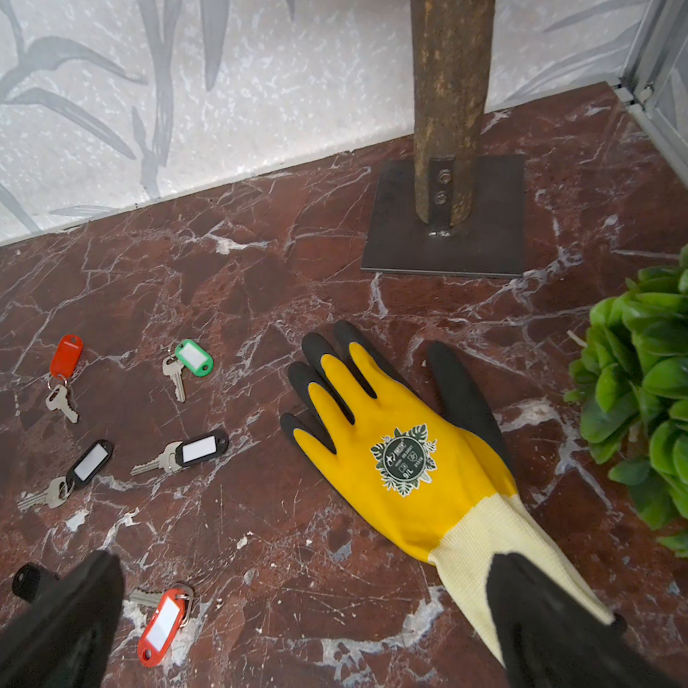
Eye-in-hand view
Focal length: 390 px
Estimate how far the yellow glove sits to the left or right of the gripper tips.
Right 83 mm.
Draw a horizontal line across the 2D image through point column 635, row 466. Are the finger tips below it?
Yes.
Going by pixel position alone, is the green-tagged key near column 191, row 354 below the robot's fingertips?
No.
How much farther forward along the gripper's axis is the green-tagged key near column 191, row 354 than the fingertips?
279 mm.
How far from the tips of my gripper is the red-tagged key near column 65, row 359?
411 mm.
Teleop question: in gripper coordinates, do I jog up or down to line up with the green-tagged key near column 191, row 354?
Down.
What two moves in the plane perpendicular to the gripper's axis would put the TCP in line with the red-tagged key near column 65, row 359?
Left 258 mm, down 109 mm.
